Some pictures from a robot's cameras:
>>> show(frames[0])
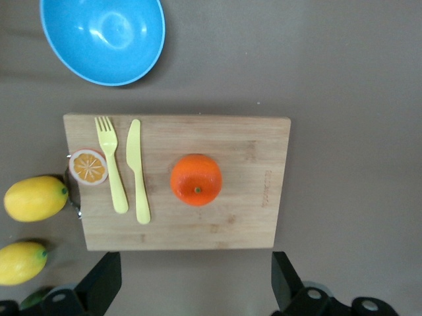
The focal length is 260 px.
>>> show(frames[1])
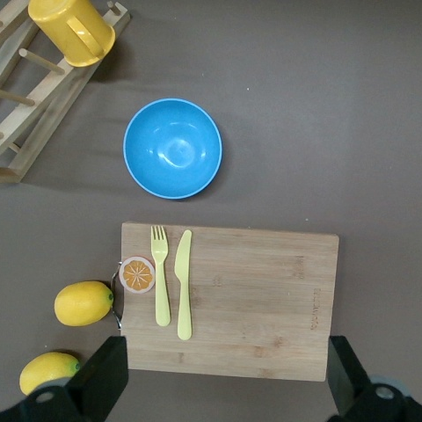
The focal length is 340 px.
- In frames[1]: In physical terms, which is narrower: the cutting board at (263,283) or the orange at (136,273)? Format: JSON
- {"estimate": "orange"}
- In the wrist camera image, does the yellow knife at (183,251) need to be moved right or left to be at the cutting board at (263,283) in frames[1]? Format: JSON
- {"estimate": "right"}
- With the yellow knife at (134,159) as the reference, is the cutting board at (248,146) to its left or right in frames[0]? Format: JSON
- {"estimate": "right"}
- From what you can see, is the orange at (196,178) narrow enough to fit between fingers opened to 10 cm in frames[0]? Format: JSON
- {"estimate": true}
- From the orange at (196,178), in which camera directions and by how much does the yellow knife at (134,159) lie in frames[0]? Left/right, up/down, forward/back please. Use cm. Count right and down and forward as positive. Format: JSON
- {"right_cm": -9.7, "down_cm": -2.5, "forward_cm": 3.7}
